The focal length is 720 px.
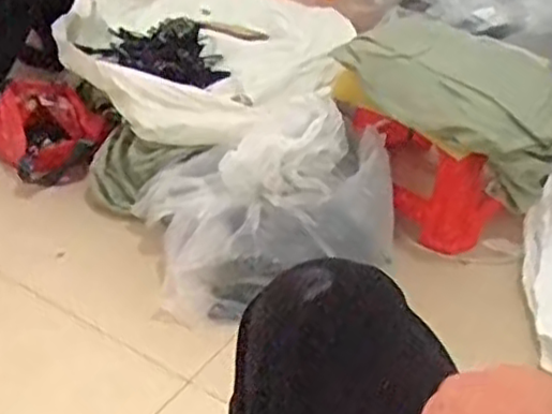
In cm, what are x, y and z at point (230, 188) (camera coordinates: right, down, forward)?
(-7.3, -3.1, 118.6)

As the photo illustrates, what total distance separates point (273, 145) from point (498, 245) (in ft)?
1.525

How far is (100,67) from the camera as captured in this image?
1340 mm

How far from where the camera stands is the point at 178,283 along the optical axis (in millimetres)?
1099

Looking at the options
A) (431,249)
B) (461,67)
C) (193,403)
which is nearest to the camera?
(193,403)

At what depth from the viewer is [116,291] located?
1.138m

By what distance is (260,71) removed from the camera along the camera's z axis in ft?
4.402

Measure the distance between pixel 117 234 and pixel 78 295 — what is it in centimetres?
14.8

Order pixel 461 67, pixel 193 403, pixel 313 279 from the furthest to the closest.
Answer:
1. pixel 461 67
2. pixel 193 403
3. pixel 313 279

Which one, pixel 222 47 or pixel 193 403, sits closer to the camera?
pixel 193 403

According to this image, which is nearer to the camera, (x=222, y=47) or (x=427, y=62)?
(x=427, y=62)

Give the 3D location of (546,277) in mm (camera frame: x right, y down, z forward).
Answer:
(461, 120, 1218)

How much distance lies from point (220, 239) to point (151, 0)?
874mm

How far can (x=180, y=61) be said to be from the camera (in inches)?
58.16

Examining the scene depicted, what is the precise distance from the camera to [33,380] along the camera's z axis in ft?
3.259

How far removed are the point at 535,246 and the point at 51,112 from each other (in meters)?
0.941

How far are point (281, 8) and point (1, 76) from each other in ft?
2.085

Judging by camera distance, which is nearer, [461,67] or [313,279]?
[313,279]

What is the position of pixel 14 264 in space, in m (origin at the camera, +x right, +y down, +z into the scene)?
(-0.419, 0.092, 1.179)

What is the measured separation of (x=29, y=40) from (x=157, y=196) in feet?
2.186

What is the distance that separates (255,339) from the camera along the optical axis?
49.5 centimetres

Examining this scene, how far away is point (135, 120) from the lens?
4.242 ft

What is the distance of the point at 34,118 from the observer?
4.603 ft
